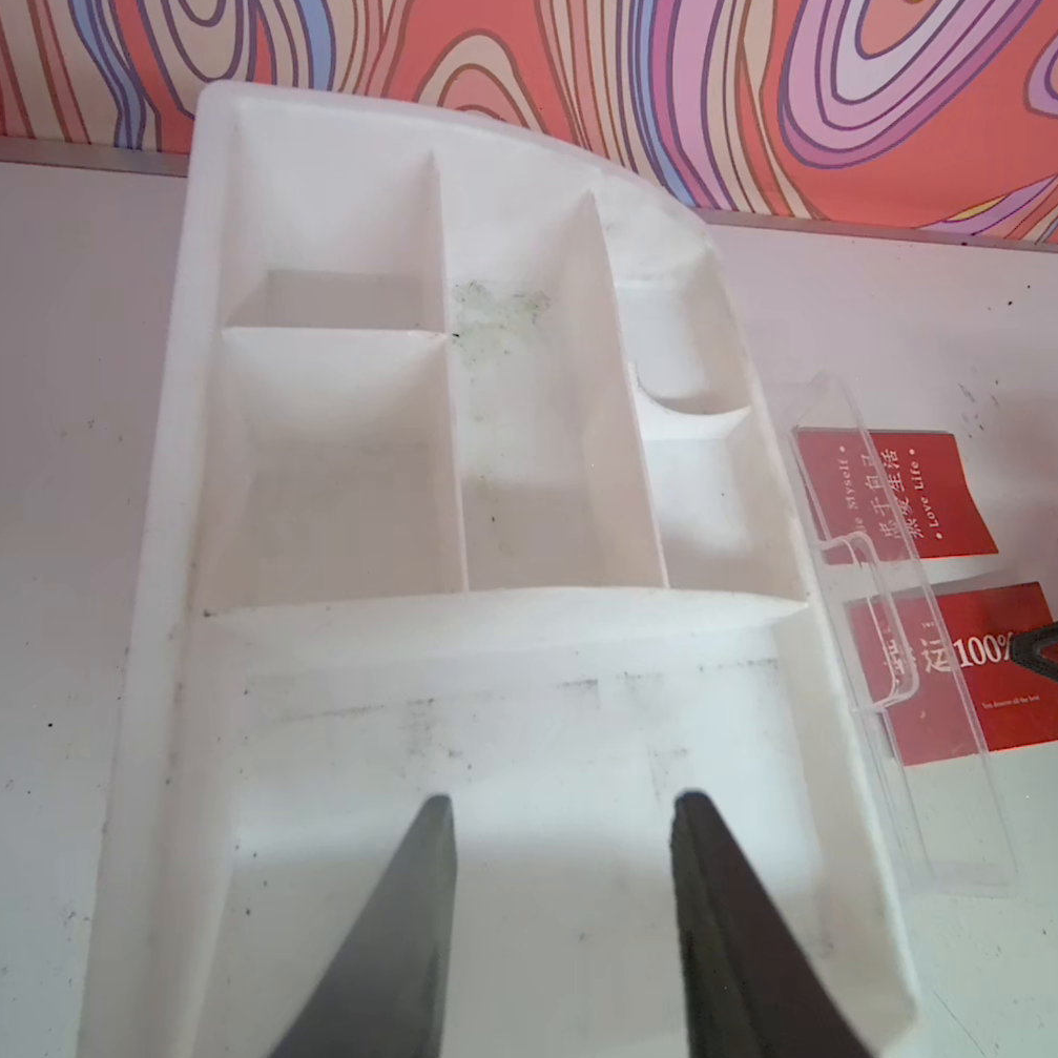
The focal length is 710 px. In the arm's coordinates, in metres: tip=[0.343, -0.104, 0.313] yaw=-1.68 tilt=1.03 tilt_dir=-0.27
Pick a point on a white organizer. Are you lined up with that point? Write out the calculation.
White organizer: pixel (515, 375)
Spot straight below the gripper: (403, 874)
Offset right in the picture ≈ 0.005 m
Offset up in the picture ≈ 0.130 m
Picture right, in the arm's axes = (cos(yaw), sin(yaw)) = (cos(-1.68), sin(-1.68)) = (-0.109, -0.994)
Picture up, in the arm's axes = (-sin(yaw), cos(yaw)) = (0.994, -0.109)
Move = offset right × picture right + offset up × picture up = 0.005 × (-0.109, -0.994) + 0.130 × (0.994, -0.109) = (0.129, -0.019) m
New position = tip + move = (0.343, -0.104) + (0.129, -0.019) = (0.472, -0.123) m
Distance to move = √(0.129² + (-0.019)²) = 0.130 m
Lined up (within 0.02 m)? 0.130 ≥ 0.02, so no
